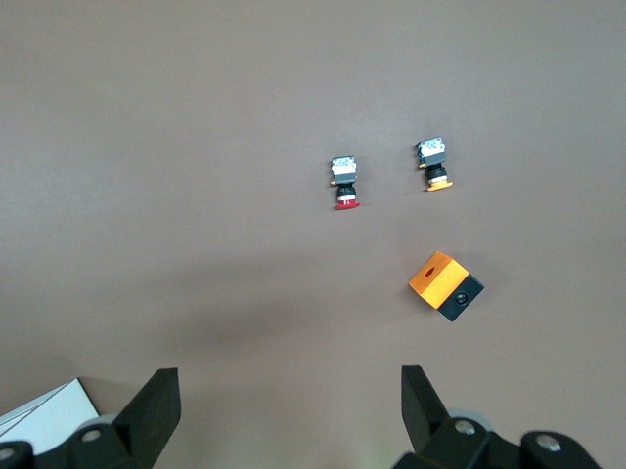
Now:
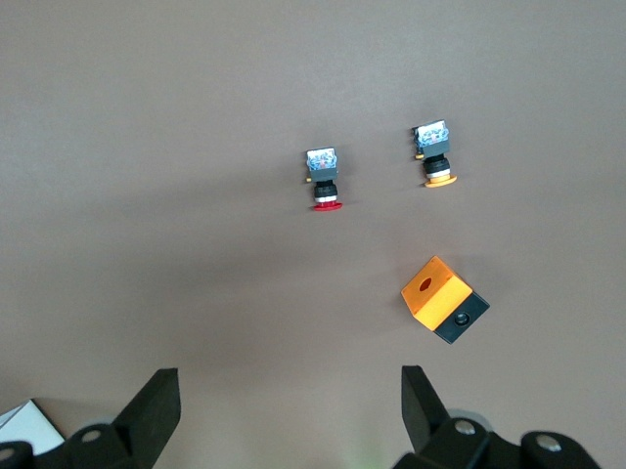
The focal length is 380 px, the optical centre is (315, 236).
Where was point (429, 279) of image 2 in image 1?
[433, 268]
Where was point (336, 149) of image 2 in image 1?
[356, 158]
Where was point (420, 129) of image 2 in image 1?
[421, 143]
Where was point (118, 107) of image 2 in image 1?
[184, 124]
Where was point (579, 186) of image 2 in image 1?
[554, 194]
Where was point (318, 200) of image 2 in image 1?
[340, 199]
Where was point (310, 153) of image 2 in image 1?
[334, 161]
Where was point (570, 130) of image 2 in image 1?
[542, 148]
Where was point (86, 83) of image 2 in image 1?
[161, 105]
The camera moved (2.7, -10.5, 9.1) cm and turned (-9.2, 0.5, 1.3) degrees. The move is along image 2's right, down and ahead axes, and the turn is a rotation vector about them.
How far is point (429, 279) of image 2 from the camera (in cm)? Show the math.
Match in image 1: (433, 268)
Lens distortion: small
Corrected for the turn = (433, 268) rotated by (9.2, -0.5, -1.3) degrees = (429, 204)
Parallax in y = 204 - 279 = -75 px
Pixels from centre = 204 - 236 = -32 px
Depth = (focal length · move down - pixels from centre · move ahead) / parallax = (380 · (-10.5) - (-32) · 9.1) / (-75) = (-3990 - (-291.2)) / (-75) = -3698.8 / (-75) = 49.3 cm
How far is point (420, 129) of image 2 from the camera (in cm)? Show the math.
Match in image 1: (421, 143)
Lens distortion: small
Corrected for the turn = (421, 143) rotated by (9.2, -0.5, -1.3) degrees = (420, 73)
Parallax in y = 73 - 129 = -56 px
Pixels from centre = 73 - 236 = -163 px
Depth = (focal length · move down - pixels from centre · move ahead) / parallax = (380 · (-10.5) - (-163) · 9.1) / (-56) = (-3990 - (-1483.3)) / (-56) = -2506.7 / (-56) = 44.8 cm
